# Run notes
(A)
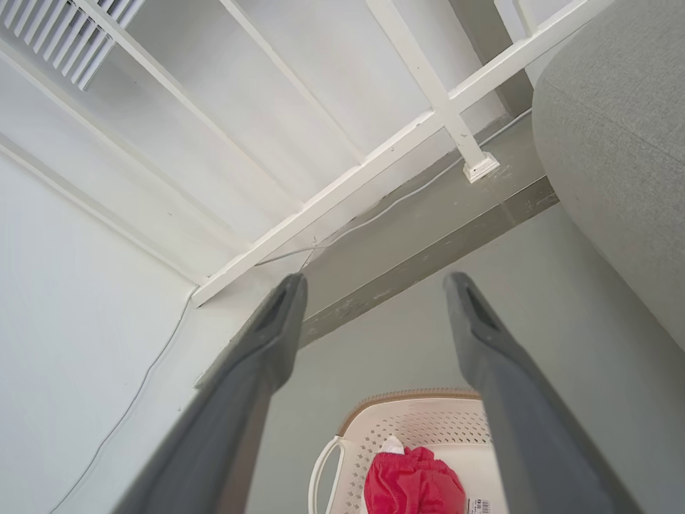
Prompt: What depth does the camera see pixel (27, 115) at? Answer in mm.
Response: approximately 810 mm

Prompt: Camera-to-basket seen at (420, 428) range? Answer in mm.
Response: approximately 512 mm

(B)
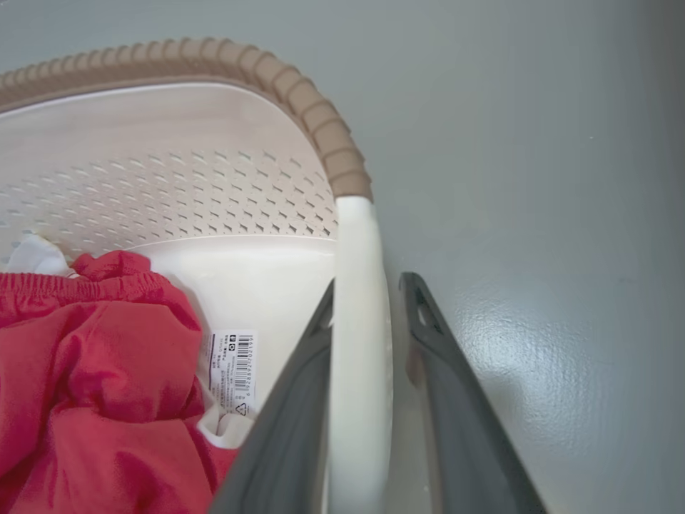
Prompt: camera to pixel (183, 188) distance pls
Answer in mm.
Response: approximately 213 mm

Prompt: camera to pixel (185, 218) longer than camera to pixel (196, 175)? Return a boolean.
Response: true

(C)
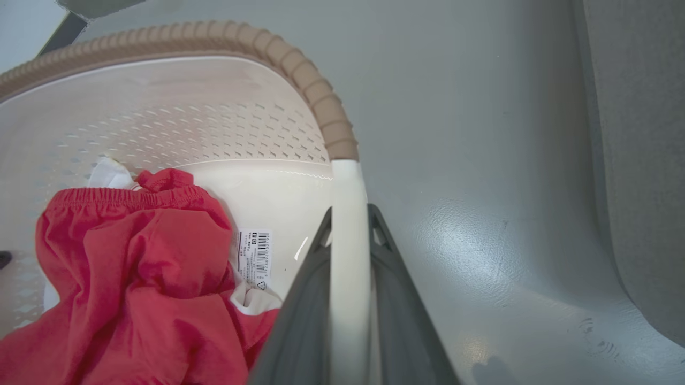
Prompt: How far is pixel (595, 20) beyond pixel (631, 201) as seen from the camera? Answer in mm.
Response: approximately 52 mm

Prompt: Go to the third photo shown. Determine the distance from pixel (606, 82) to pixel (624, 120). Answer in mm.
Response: approximately 48 mm

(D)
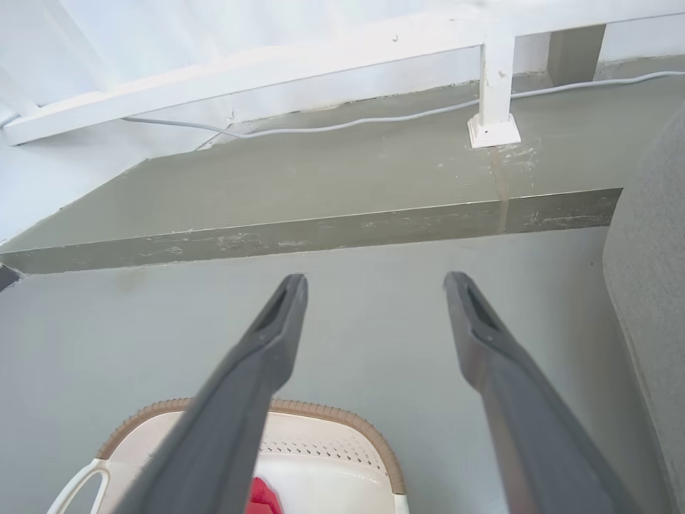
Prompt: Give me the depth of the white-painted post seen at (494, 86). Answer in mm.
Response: approximately 479 mm

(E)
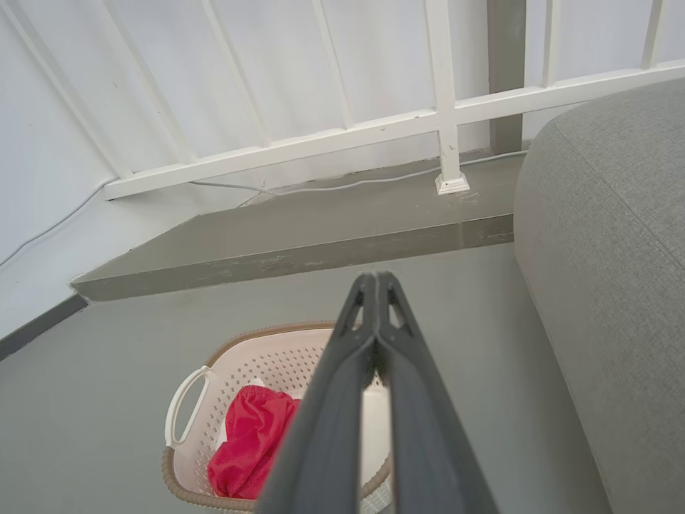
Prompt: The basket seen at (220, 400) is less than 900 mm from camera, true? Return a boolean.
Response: true

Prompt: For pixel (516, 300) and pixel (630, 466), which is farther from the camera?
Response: pixel (516, 300)

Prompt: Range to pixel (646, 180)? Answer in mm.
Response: approximately 268 mm

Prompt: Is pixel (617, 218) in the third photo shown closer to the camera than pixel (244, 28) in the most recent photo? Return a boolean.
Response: true

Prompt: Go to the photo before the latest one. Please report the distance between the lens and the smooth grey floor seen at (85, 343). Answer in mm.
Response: approximately 621 mm

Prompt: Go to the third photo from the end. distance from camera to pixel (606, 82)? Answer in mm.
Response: approximately 221 mm

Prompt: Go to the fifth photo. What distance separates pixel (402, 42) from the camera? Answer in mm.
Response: approximately 820 mm

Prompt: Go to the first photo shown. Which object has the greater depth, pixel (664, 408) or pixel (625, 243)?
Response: pixel (664, 408)

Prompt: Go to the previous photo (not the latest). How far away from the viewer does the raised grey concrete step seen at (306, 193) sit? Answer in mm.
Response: approximately 588 mm

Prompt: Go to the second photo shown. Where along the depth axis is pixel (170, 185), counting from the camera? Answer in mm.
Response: approximately 210 mm

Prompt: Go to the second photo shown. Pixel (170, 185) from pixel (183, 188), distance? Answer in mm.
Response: approximately 7 mm

